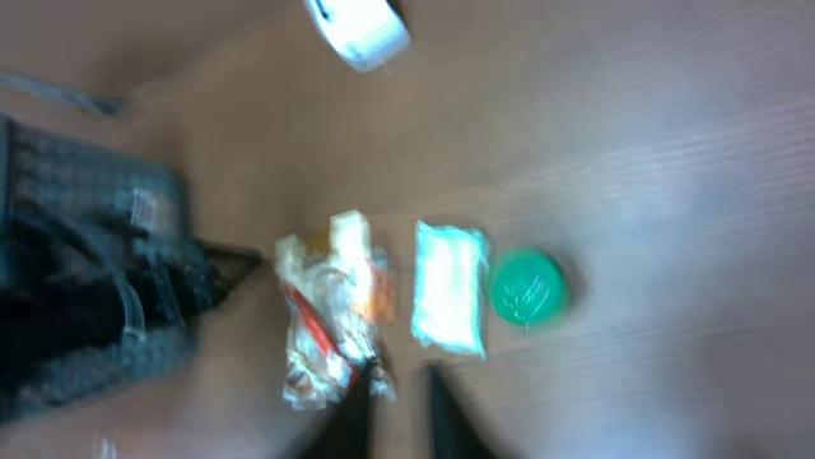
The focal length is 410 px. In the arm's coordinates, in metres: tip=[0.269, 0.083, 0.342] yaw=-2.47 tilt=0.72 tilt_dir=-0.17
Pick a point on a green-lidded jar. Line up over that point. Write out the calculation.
Green-lidded jar: pixel (527, 286)
Going straight down, the gripper lands at: (589, 291)
Gap right in the image ~ -0.039 m
Gap up in the image ~ 0.008 m
Image right, in the arm's axes = (cos(yaw), sin(yaw)) = (cos(-2.47), sin(-2.47)) = (-0.783, -0.622)
Image up, in the arm's axes = (-sin(yaw), cos(yaw)) = (0.622, -0.783)
Move = gap right * image right + gap up * image up = -0.039 * (-0.783, -0.622) + 0.008 * (0.622, -0.783) = (0.036, 0.018) m
Goal = tip + move = (0.269, 0.083) + (0.036, 0.018) = (0.305, 0.101) m
Distance to move = sqrt(0.036**2 + 0.018**2) = 0.040 m
Lined up before the move (within 0.02 m)? 0.040 >= 0.02, so no
